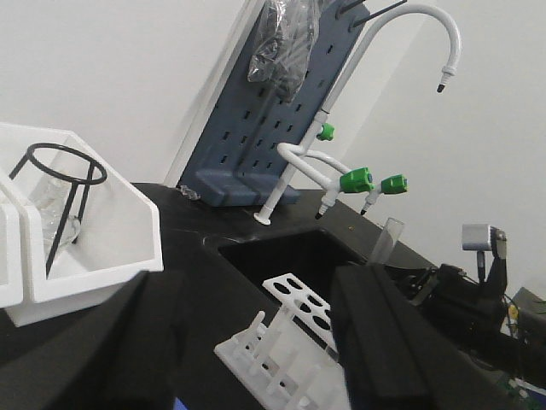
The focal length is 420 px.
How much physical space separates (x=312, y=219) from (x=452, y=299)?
752mm

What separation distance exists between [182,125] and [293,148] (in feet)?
0.75

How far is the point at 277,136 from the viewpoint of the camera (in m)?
1.07

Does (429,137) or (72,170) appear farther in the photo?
(429,137)

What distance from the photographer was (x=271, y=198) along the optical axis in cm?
95.3

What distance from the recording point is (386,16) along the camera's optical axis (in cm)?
82.7

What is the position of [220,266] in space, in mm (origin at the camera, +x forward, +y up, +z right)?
(696, -123, -67)

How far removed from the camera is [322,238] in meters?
1.15

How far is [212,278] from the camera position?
64.9 centimetres

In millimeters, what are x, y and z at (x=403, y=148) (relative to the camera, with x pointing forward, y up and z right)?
(1456, 146, 486)

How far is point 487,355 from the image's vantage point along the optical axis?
0.42 metres

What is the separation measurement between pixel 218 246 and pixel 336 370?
1.150 feet

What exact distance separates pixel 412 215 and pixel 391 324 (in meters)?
1.44

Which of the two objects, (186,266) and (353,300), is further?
(186,266)

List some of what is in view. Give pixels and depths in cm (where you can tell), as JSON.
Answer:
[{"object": "white rack", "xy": [295, 338], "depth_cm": 48.1}, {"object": "blue pegboard", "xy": [273, 128], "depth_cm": 103.5}, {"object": "white faucet", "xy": [409, 9]}]

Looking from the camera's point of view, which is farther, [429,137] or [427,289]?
[429,137]

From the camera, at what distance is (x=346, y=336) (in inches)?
3.84

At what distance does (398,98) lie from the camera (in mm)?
1462
